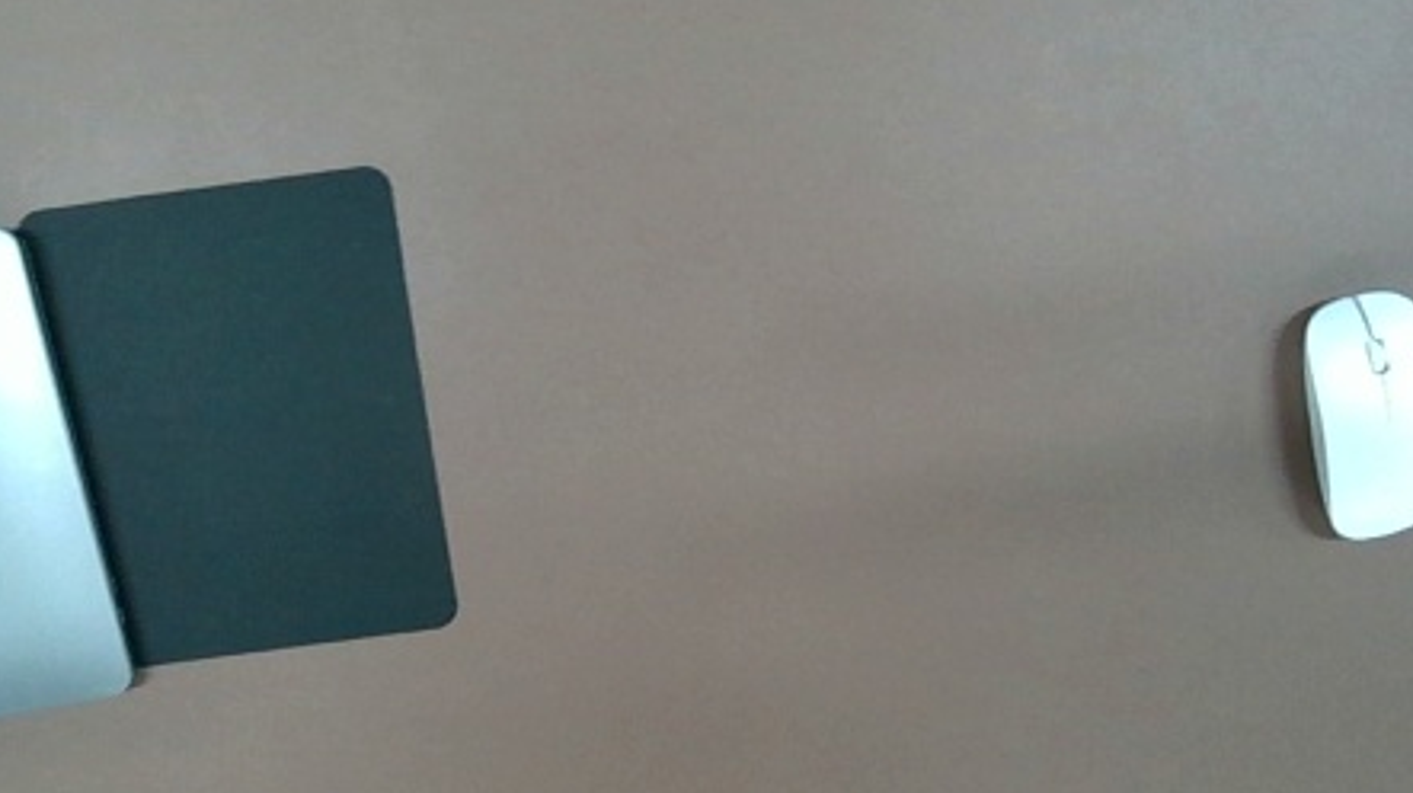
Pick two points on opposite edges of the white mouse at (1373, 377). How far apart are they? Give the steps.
Actual size ≈ 10.7 cm
Edge pixels: (1361, 297), (1397, 527)
Size in the image = √((1397 - 1361)² + (527 - 297)²) = 233 px
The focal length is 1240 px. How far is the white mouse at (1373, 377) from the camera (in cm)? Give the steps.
Distance from the camera = focal length × actual size / size in the image = 1240 × 10.7 / 233 = 56.9 cm
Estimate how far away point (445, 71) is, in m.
0.528
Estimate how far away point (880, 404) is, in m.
0.562
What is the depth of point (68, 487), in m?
0.543
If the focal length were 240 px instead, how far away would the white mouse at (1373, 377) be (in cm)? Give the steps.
Distance from the camera = focal length × actual size / size in the image = 240 × 10.7 / 233 = 11.0 cm
